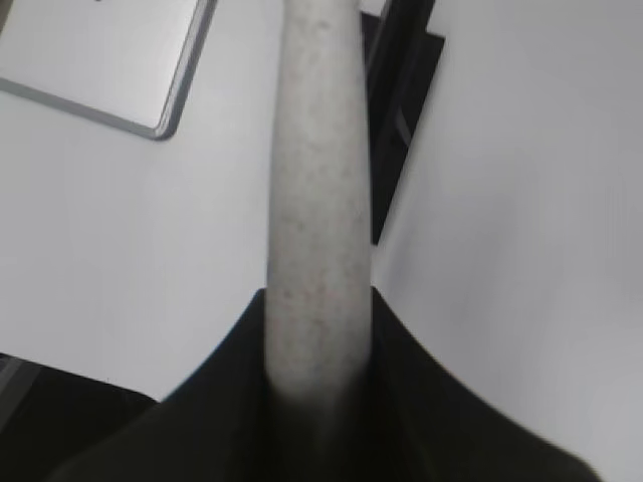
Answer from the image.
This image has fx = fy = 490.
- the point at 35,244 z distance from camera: 36.0 centimetres.
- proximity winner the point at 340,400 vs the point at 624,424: The point at 340,400.
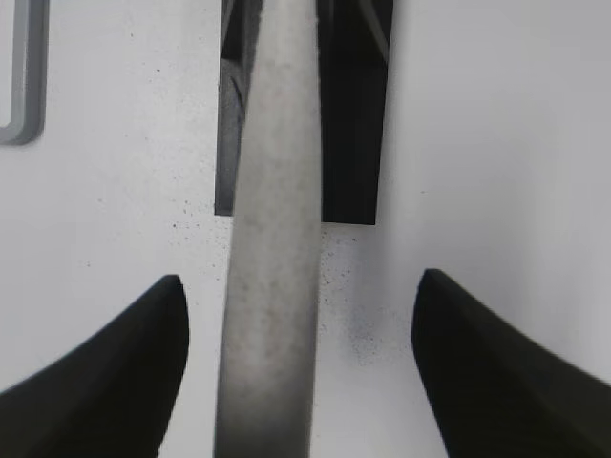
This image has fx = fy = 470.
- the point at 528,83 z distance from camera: 21.4 centimetres.
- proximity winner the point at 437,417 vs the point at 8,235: The point at 437,417.
